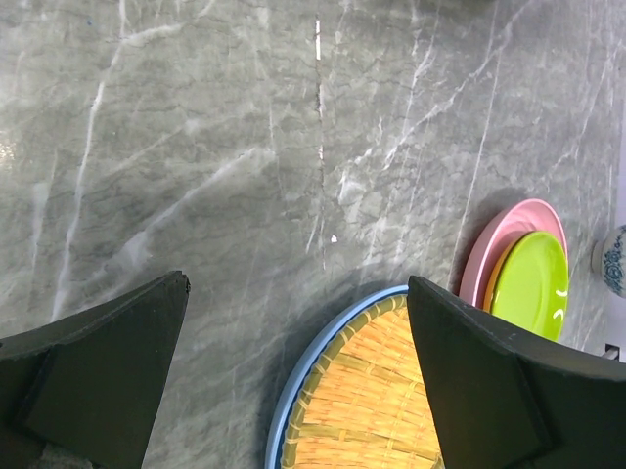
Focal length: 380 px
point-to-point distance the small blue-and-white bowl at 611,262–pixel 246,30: 0.559 m
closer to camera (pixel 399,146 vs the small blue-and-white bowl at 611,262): Pixel 399,146
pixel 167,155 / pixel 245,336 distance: 0.107 m
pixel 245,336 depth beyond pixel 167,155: 0.035 m
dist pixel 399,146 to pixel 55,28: 0.213 m
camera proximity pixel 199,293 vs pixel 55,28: Pixel 55,28
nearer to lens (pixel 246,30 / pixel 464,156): Pixel 246,30
